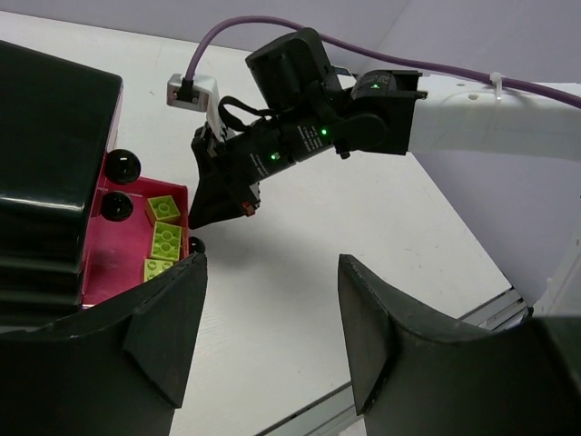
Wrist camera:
The hand is nearer to either the studded lime brick at 166,242 or the knob at 122,163, and that one is the knob.
